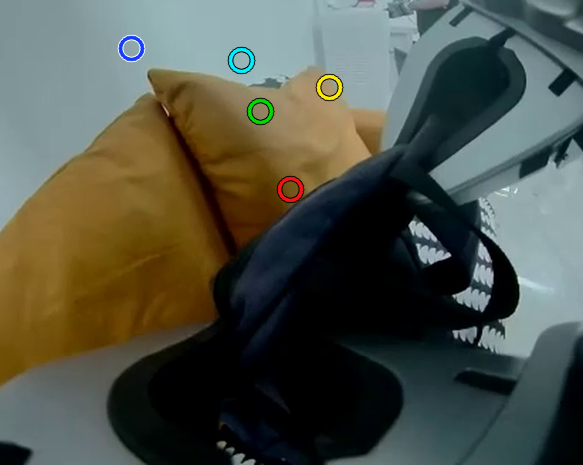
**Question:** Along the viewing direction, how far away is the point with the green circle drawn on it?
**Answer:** Roughly 204 mm.

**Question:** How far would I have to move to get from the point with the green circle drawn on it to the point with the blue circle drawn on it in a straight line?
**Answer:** Roughly 242 mm.

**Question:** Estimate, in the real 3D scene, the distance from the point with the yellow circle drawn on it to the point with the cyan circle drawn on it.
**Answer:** Roughly 220 mm.

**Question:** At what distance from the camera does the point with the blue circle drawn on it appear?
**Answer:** Roughly 192 mm.

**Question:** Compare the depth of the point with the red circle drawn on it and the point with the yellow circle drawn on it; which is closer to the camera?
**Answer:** The point with the red circle drawn on it.

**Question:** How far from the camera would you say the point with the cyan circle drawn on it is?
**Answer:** Roughly 409 mm.

